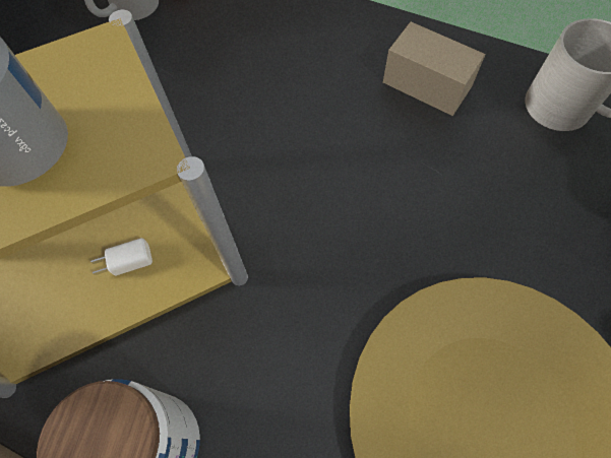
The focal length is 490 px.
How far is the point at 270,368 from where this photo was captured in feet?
1.563

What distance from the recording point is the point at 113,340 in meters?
0.490

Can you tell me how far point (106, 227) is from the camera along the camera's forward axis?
0.530 meters

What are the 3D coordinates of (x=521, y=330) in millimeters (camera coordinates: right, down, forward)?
(209, 98, 477)

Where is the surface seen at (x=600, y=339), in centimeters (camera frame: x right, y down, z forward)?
(27.3, 10.2, 45.7)

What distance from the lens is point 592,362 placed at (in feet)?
1.496

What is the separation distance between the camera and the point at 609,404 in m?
0.443

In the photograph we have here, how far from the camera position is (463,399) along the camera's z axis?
1.501 feet

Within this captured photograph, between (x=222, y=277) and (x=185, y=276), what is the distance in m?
0.038

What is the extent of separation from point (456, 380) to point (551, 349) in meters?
0.096

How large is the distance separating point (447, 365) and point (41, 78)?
421mm

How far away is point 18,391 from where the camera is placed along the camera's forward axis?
47.3 centimetres

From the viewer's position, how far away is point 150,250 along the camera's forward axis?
1.699 ft

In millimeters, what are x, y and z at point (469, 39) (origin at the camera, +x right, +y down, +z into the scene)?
(219, -255, 643)

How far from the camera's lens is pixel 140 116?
329 millimetres
